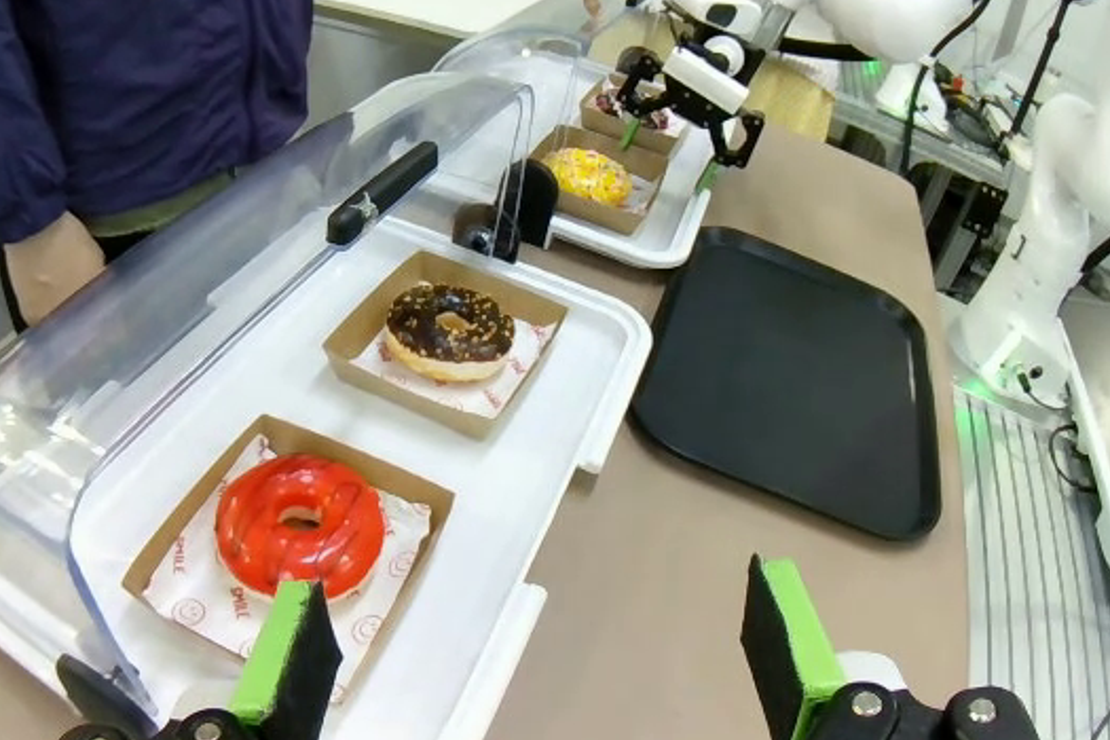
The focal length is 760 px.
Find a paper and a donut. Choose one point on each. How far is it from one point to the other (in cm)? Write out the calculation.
Paper: pixel (195, 593), depth ≈ 38.3 cm
Donut: pixel (299, 519), depth ≈ 41.0 cm
Difference across the image ≈ 6.6 cm
Depth difference = 41.0 - 38.3 = 2.7 cm
Straight-line distance = sqrt(difference across the image^2 + depth difference^2) = sqrt(6.6^2 + 2.7^2) = 7.1 cm
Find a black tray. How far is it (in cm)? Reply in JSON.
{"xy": [787, 377], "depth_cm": 61.5}
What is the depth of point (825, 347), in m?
0.657
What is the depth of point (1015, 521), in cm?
73.9
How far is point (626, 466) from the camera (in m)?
0.518
